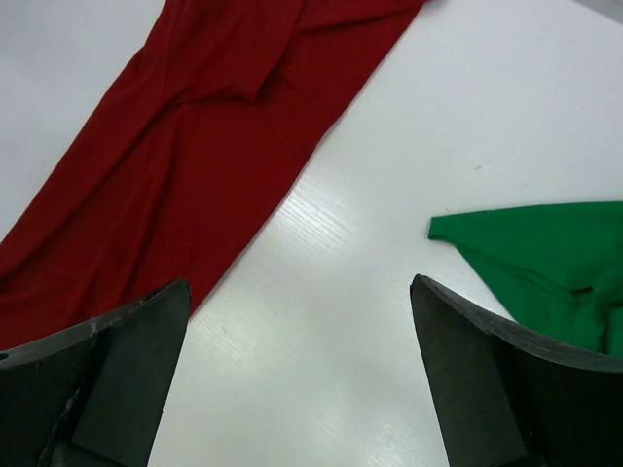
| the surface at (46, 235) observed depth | 41.5 cm |
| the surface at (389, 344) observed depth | 36.5 cm |
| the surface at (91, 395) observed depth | 8.3 cm |
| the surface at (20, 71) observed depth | 45.2 cm |
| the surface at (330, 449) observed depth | 36.2 cm |
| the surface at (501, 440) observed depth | 7.9 cm |
